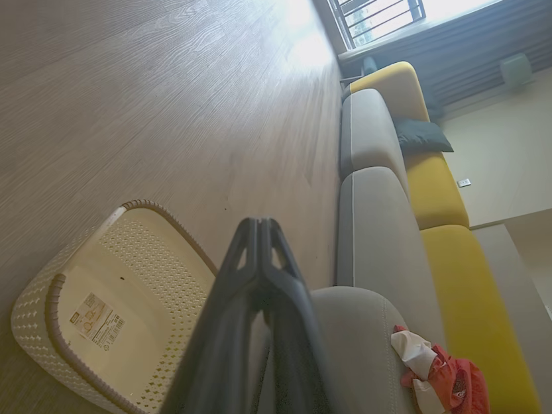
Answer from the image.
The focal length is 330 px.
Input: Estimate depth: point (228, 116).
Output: 40.8 inches
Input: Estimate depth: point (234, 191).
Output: 37.4 inches
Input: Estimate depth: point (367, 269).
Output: 53.9 inches
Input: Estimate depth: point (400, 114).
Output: 113.1 inches
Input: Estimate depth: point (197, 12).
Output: 41.1 inches
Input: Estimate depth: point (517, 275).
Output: 78.1 inches
